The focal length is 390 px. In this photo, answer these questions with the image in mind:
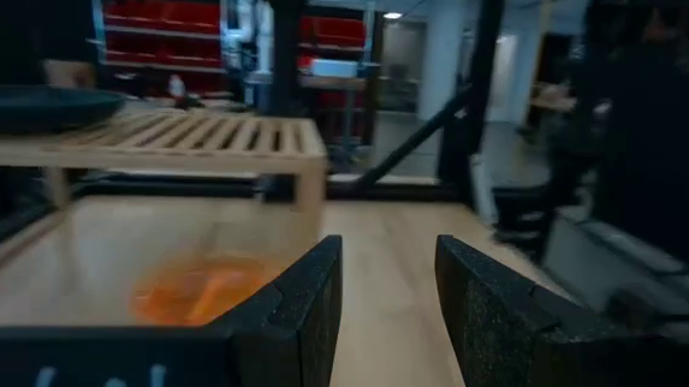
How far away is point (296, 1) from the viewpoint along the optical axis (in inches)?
25.91

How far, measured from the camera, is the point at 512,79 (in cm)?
475.8

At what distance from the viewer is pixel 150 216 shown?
647mm

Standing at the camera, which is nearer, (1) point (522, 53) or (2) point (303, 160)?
(2) point (303, 160)

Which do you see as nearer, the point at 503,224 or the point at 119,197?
the point at 119,197

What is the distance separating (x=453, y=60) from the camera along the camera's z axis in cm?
468.7

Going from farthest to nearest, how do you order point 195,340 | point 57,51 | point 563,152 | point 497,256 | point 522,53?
1. point 522,53
2. point 57,51
3. point 563,152
4. point 497,256
5. point 195,340

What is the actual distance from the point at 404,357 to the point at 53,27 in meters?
4.718

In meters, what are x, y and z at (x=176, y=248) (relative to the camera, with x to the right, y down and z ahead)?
(-0.235, 0.076, 0.553)

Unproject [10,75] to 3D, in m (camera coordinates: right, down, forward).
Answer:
(-3.098, -1.100, 3.691)

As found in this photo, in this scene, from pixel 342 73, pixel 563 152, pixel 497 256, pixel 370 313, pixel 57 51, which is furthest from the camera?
pixel 57 51

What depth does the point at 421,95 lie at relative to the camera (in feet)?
15.815

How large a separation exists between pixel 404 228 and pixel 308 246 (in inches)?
10.60

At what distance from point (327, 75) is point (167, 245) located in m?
2.516

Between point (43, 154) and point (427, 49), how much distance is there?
15.795 ft

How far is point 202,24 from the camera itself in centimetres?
387.3

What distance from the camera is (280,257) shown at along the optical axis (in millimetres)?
543

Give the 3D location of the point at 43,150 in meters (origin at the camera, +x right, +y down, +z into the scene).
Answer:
(-0.277, -0.040, 0.367)

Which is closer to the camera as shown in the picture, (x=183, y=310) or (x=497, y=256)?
(x=183, y=310)

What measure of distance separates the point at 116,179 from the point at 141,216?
16.2 centimetres

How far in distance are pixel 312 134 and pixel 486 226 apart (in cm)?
37.7

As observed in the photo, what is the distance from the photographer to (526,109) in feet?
15.322

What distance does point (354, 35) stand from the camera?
12.907ft
